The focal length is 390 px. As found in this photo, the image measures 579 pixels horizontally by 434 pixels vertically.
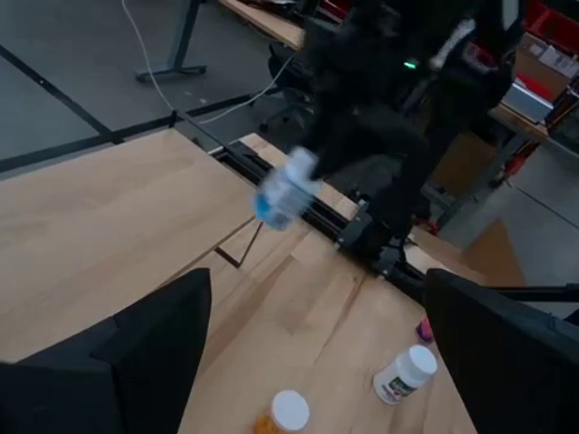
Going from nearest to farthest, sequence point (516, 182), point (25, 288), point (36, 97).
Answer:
point (25, 288) → point (36, 97) → point (516, 182)

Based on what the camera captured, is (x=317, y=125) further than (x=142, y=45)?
No

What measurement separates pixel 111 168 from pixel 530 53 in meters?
2.95

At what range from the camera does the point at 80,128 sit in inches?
86.00

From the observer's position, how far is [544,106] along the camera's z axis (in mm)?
2029

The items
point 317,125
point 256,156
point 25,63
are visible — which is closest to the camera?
point 317,125

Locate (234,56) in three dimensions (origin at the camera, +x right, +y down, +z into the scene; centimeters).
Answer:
(-55.5, -162.2, 393.1)

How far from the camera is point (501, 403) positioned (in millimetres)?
75

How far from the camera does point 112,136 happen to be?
7.349ft

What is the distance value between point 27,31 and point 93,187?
3.01m

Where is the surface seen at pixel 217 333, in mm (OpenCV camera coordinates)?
(-101, 163, 545)

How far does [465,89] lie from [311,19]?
304 millimetres

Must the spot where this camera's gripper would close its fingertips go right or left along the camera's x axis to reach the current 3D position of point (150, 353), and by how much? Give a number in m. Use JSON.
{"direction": "left", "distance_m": 0.034}

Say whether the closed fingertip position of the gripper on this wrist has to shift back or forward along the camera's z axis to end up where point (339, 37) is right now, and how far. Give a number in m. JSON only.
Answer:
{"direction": "forward", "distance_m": 0.201}

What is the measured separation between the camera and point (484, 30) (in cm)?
45.9

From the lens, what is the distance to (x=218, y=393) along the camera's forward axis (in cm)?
48.3

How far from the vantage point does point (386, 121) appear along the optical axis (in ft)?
1.00

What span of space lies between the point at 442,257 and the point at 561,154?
5.26m

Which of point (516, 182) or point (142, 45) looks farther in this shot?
point (516, 182)

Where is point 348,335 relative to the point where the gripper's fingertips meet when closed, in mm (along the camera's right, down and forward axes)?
(87, 176, 533)

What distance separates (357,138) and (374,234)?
18.21 inches

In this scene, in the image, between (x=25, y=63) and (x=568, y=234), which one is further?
(x=568, y=234)

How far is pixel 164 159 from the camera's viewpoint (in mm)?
533

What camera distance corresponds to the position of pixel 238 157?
0.87m

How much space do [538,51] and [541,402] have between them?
10.425ft

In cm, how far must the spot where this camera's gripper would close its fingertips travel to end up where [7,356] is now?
29.1

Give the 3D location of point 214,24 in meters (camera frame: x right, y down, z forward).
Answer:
(-0.844, -2.149, 4.350)
